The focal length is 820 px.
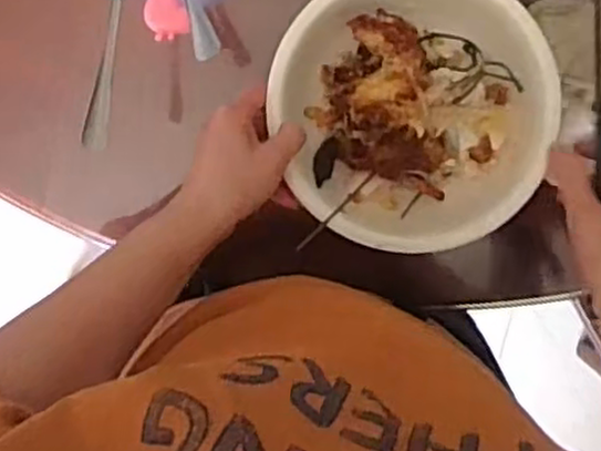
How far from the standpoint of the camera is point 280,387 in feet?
1.202

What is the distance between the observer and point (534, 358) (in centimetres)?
145.1

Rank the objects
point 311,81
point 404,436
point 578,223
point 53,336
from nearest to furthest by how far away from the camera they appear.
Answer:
point 404,436 < point 53,336 < point 578,223 < point 311,81

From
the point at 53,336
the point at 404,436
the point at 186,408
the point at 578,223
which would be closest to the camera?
the point at 186,408

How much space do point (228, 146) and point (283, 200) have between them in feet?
0.227

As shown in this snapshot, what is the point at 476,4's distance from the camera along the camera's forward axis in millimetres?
576

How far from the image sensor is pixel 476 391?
430 mm

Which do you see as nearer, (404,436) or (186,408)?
(186,408)

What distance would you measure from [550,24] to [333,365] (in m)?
0.344

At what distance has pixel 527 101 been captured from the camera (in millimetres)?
585

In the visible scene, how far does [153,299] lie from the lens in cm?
51.8

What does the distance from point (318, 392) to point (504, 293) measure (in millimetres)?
420

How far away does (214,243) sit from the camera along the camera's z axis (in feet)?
1.763

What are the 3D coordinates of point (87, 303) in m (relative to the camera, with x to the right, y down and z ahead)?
(-0.129, 0.047, 0.495)

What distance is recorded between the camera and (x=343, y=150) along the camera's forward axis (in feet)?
1.984

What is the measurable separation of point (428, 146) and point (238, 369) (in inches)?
11.38

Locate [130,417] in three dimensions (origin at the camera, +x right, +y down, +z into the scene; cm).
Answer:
(-7.1, 7.9, 34.5)

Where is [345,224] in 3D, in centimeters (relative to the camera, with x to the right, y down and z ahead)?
(3.1, -0.1, 57.4)

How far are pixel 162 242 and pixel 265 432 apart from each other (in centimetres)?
20.6

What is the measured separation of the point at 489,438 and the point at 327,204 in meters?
0.240

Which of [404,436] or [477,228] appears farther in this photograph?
[477,228]

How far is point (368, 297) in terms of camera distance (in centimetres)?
49.6

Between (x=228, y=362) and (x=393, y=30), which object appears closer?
(x=228, y=362)
